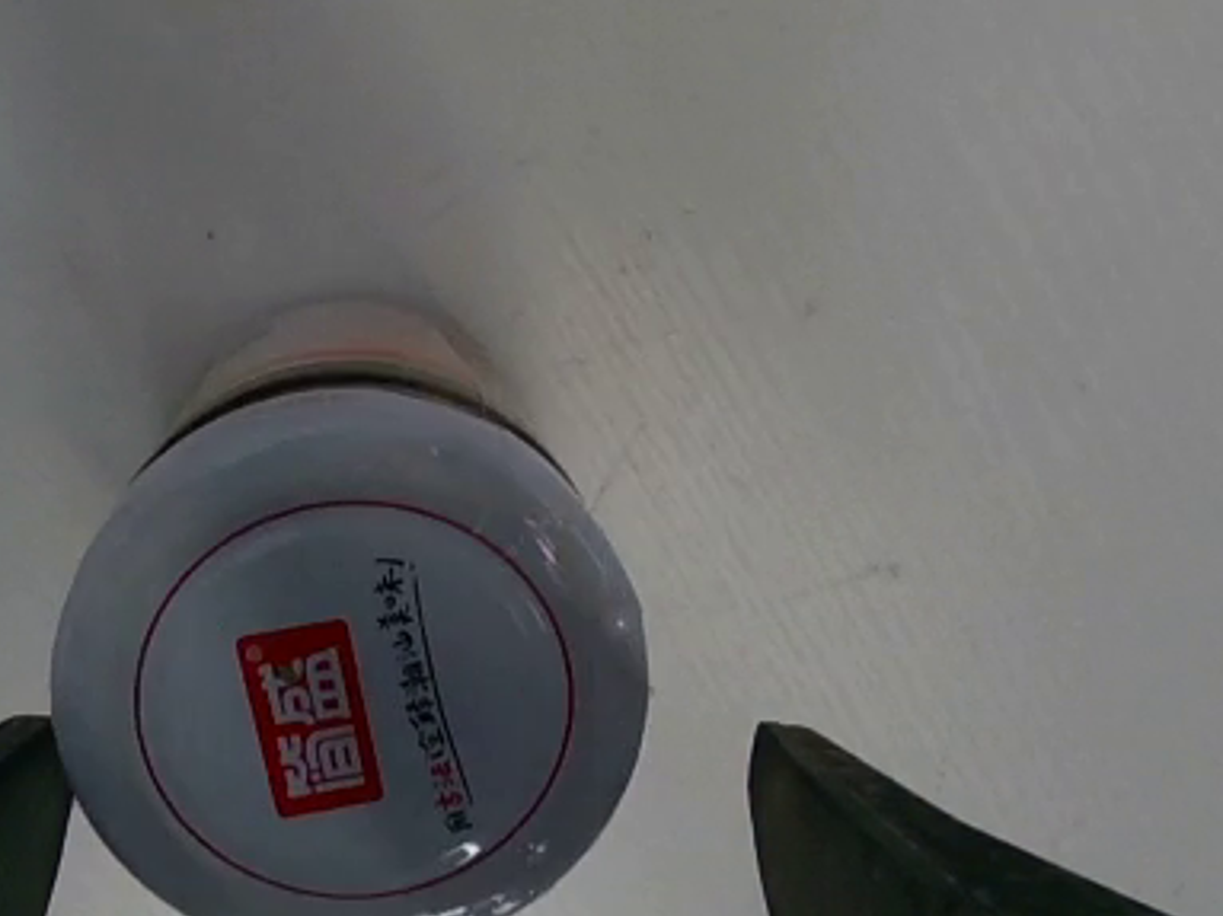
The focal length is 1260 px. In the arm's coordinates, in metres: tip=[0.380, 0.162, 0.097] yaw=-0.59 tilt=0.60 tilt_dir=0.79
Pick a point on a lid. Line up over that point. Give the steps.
Lid: pixel (356, 690)
Going straight down, the gripper lands at: (404, 749)
Error right in the image ≈ -0.006 m
Error up in the image ≈ 0.015 m
Image right, in the arm's axes = (cos(yaw), sin(yaw)) = (cos(-0.59), sin(-0.59)) = (0.831, -0.556)
Image up, in the arm's axes = (-sin(yaw), cos(yaw)) = (0.556, 0.831)
Move = error right * image right + error up * image up = -0.006 * (0.831, -0.556) + 0.015 * (0.556, 0.831) = (0.003, 0.016) m
Target = tip + move = (0.380, 0.162) + (0.003, 0.016) = (0.383, 0.178) m
Distance to move = sqrt(0.003^2 + 0.016^2) = 0.016 m
Already lined up (within 0.02 m)? 0.016 < 0.02, so yes
